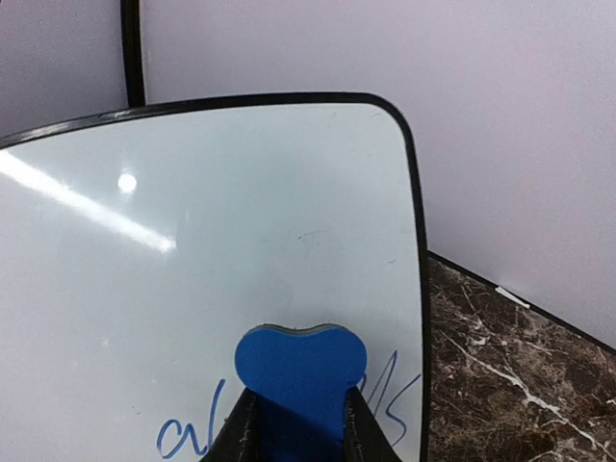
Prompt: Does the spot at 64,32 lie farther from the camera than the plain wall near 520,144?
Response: Yes.

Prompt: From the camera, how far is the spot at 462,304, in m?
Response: 0.39m.

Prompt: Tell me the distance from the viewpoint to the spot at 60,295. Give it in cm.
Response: 12cm.

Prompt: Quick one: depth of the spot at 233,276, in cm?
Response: 14cm.

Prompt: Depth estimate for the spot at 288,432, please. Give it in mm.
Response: 82mm.

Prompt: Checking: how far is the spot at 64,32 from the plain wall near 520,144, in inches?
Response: 30in.

